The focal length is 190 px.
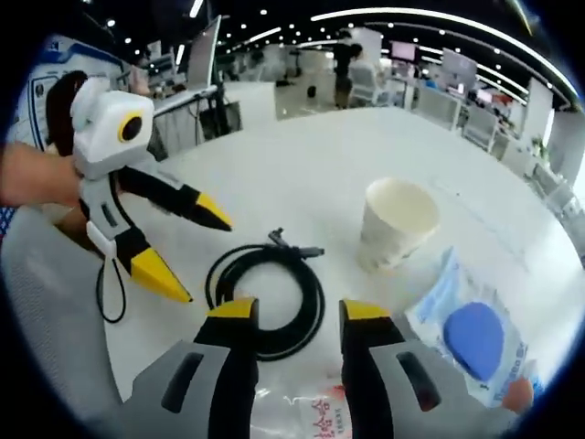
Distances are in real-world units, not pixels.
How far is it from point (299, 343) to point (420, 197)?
0.169 meters

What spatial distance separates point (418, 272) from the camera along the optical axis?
181 mm

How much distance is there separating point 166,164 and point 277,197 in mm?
333

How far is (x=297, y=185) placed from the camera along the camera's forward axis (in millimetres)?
300

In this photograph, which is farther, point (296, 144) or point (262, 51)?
point (262, 51)

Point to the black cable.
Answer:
(265,294)

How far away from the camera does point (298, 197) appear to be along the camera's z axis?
0.278 meters

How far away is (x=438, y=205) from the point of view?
0.850 ft

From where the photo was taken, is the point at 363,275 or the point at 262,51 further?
the point at 262,51

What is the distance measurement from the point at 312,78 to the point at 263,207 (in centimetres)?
507.4

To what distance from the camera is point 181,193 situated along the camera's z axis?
16.5cm

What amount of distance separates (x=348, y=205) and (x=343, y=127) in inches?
13.43

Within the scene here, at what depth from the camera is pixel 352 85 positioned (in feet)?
7.544

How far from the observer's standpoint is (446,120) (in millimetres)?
1378

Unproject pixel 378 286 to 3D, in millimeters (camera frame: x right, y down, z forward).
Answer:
(83, 72, 175)

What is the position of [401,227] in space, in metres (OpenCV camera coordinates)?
(0.079, 0.009, 0.131)

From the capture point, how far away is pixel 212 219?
181 mm

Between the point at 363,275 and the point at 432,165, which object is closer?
the point at 363,275
